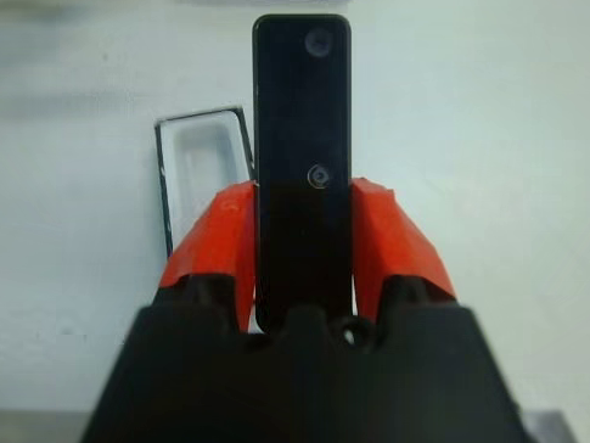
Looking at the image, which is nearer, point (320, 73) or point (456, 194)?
point (320, 73)

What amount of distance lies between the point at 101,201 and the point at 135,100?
66mm

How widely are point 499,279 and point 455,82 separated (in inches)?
4.79

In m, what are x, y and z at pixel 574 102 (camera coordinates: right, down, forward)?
(0.170, -0.072, 0.216)

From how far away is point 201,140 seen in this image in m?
0.20

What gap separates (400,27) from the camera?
0.773ft

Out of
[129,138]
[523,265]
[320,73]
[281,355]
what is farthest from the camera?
[129,138]

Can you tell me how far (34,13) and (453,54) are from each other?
0.910 ft

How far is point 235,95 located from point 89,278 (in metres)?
0.13

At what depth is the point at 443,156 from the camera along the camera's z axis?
8.08 inches

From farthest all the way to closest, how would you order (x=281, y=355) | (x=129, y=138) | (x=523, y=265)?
(x=129, y=138), (x=523, y=265), (x=281, y=355)

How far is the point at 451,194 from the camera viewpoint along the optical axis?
0.650 ft

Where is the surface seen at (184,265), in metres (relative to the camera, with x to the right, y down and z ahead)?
(-0.023, 0.009, 0.077)

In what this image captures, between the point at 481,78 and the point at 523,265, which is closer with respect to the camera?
the point at 523,265

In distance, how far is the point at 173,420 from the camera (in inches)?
1.82

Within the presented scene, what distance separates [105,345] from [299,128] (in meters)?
0.15

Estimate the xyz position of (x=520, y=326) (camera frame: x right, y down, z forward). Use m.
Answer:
(0.110, 0.052, 0.175)

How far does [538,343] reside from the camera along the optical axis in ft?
0.57

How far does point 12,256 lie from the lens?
7.52 inches

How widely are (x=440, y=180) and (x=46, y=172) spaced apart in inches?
8.70

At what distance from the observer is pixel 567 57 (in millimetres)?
227

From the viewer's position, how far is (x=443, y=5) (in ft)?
0.79

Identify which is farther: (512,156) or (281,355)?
(512,156)
